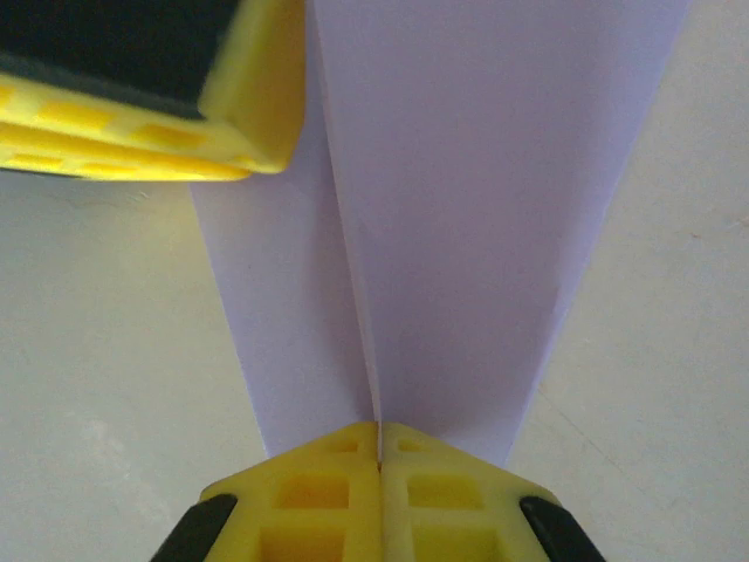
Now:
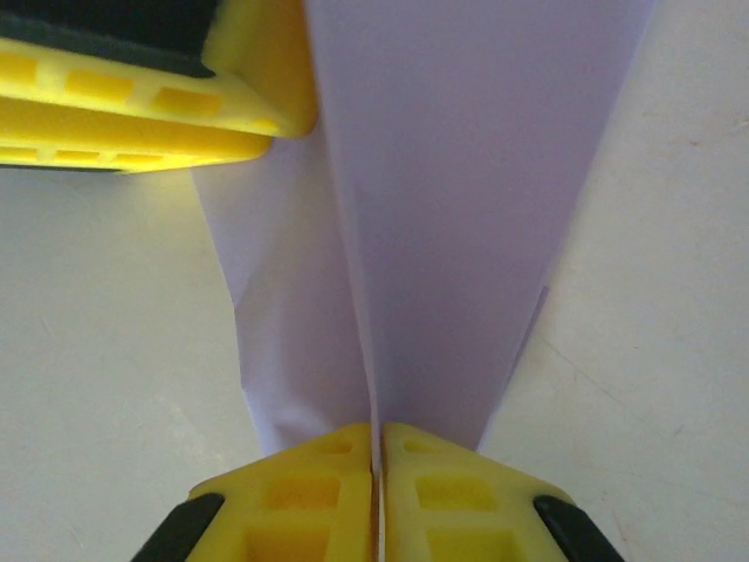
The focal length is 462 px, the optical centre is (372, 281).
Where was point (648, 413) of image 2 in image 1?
[649, 485]
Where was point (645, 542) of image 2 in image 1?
out of view
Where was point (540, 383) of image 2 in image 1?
[551, 450]
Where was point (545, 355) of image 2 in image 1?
[558, 423]
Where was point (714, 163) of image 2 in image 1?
[712, 256]
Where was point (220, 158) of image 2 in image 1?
moved
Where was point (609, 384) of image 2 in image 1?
[614, 455]
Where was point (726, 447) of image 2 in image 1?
[717, 521]
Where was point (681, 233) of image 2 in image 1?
[682, 317]
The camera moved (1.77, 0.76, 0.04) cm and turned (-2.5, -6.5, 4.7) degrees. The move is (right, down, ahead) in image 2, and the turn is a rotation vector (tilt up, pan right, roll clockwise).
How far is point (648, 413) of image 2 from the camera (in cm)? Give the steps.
Match in image 1: (649, 485)
Lens distortion: small
Corrected for the turn = (649, 485) rotated by (2.5, 6.5, -4.7) degrees = (736, 450)
Shift in x = 736 − 648 = 88 px
Pixels from centre = 736 − 372 = 364 px
Depth = (focal length × move right − pixels from centre × move ahead) ÷ shift = (462 × 1.77 − 364 × 0.04) ÷ 88 = (817.74 − 14.56) ÷ 88 = 803.18 ÷ 88 = 9.1 cm
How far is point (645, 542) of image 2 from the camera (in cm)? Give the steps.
Match in image 1: out of view, so can't triangulate
Depth by eye ≈ 8.7 cm
